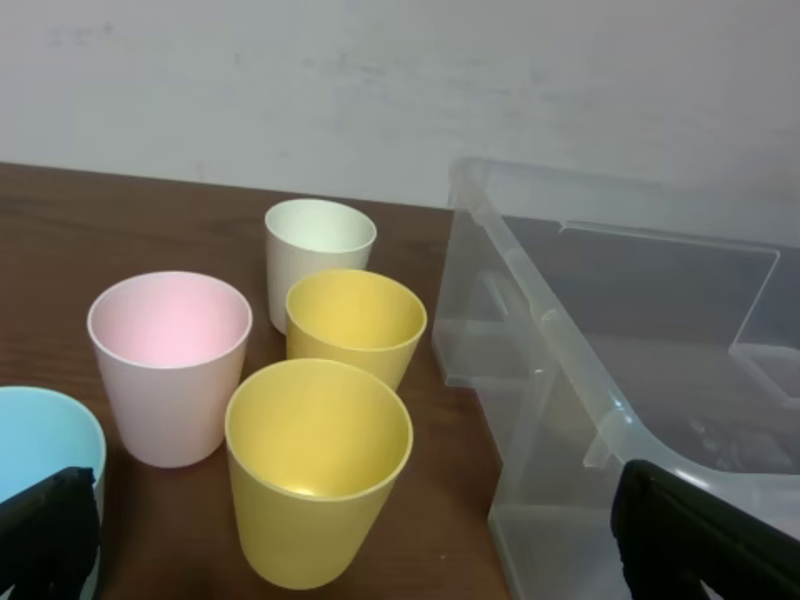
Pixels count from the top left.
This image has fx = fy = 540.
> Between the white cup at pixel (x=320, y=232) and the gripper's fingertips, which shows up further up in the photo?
In the photo, the white cup at pixel (x=320, y=232) appears further up.
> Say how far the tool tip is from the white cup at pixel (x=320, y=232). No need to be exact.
Estimated at 31 centimeters.
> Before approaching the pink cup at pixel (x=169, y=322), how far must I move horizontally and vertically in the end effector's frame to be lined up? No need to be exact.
Aligning the claw with the pink cup at pixel (x=169, y=322) in the gripper's frame takes 10 centimeters to the left and 7 centimeters down.
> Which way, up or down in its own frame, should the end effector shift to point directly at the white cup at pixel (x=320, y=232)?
For pointing at the white cup at pixel (x=320, y=232), the required vertical shift in gripper coordinates is down.
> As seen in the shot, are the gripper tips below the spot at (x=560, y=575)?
No.
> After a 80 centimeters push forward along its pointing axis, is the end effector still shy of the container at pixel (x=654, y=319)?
no
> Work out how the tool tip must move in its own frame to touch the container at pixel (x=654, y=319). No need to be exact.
Shift 26 centimeters to the right, 14 centimeters down and 33 centimeters forward.
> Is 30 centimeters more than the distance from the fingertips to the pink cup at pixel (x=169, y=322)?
yes
